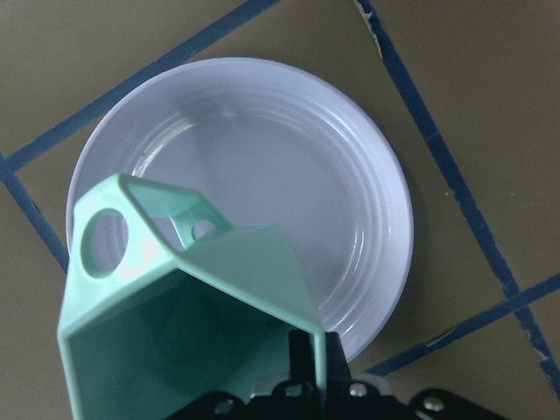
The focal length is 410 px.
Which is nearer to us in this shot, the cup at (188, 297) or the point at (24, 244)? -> The cup at (188, 297) is the nearer one.
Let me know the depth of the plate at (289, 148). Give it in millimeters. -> About 245 mm from the camera.
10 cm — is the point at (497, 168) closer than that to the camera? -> No.
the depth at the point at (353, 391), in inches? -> The depth is 4.4 in.
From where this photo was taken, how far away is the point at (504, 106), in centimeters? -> Roughly 24.0 cm.
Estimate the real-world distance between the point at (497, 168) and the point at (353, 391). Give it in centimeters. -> Straight line: 19.0 cm.
